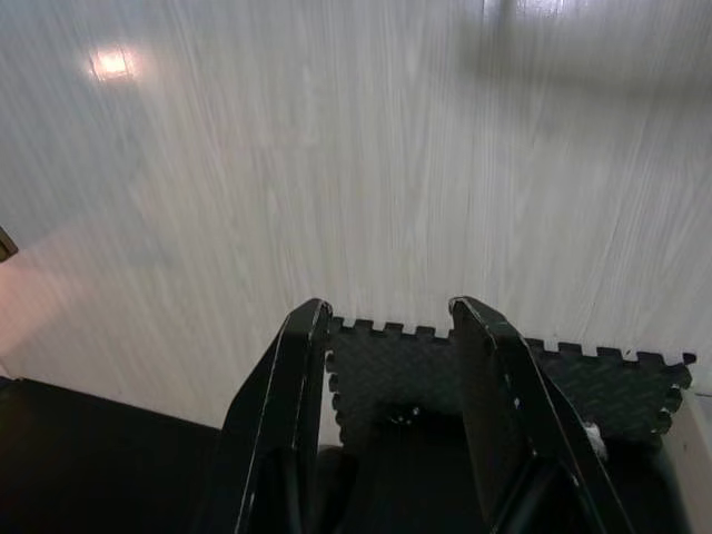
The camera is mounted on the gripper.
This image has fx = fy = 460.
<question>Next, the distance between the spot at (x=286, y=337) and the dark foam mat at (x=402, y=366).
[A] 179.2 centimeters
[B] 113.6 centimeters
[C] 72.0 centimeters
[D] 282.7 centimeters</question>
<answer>[C]</answer>
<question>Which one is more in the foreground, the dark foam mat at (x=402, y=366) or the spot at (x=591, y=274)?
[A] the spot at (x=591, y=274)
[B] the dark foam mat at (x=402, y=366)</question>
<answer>[A]</answer>
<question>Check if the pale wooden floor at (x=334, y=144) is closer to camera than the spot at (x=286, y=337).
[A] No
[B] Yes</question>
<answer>[A]</answer>
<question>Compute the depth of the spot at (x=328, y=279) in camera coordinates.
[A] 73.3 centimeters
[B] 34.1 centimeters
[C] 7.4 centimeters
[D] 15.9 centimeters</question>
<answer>[A]</answer>
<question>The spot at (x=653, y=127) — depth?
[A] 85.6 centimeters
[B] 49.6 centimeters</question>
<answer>[B]</answer>
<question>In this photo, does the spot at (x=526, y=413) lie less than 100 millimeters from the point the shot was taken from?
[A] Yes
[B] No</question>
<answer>[A]</answer>
